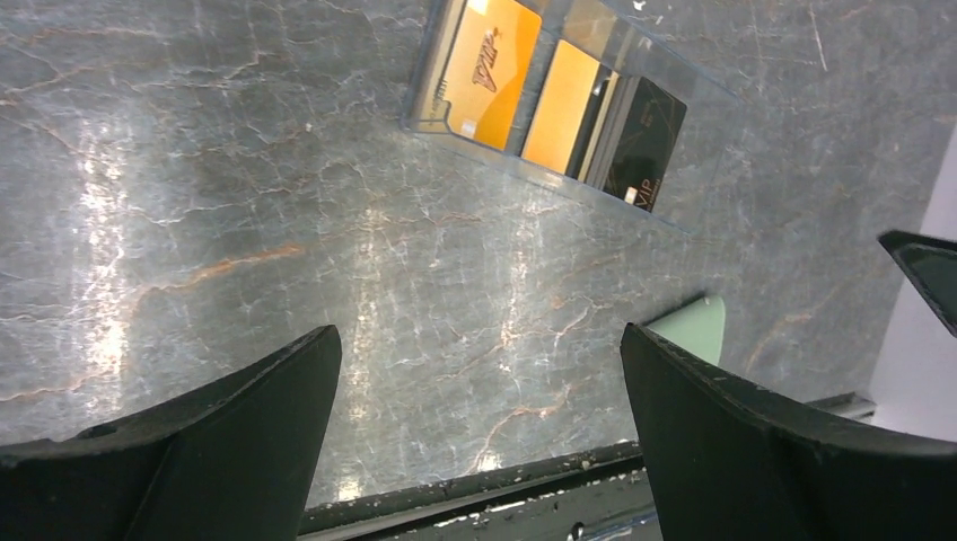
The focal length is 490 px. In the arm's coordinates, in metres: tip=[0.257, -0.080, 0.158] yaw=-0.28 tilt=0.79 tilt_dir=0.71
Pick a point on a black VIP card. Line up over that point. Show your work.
Black VIP card: pixel (656, 112)
Spot straight below the gripper: (352, 248)
Offset right in the image ~ 0.205 m
Offset up in the image ~ 0.079 m
Image right, in the arm's axes = (cos(yaw), sin(yaw)) = (cos(-0.28), sin(-0.28)) = (0.961, -0.276)
Image up, in the arm's axes = (-sin(yaw), cos(yaw)) = (0.276, 0.961)
Move = offset right * image right + offset up * image up = 0.205 * (0.961, -0.276) + 0.079 * (0.276, 0.961) = (0.219, 0.019) m
New position = tip + move = (0.257, -0.080) + (0.219, 0.019) = (0.476, -0.061) m
Distance to move = sqrt(0.219**2 + 0.019**2) = 0.220 m
Lined up before the move (within 0.02 m)? 0.220 >= 0.02, so no
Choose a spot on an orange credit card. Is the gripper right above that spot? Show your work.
Orange credit card: pixel (490, 59)
Spot straight below the gripper: (352, 248)
Offset right in the image ~ 0.078 m
Offset up in the image ~ 0.104 m
Image right, in the arm's axes = (cos(yaw), sin(yaw)) = (cos(-0.28), sin(-0.28)) = (0.961, -0.276)
Image up, in the arm's axes = (-sin(yaw), cos(yaw)) = (0.276, 0.961)
Move = offset right * image right + offset up * image up = 0.078 * (0.961, -0.276) + 0.104 * (0.276, 0.961) = (0.104, 0.078) m
New position = tip + move = (0.257, -0.080) + (0.104, 0.078) = (0.361, -0.002) m
Distance to move = sqrt(0.104**2 + 0.078**2) = 0.130 m
Lined up (within 0.02 m)? 0.130 >= 0.02, so no
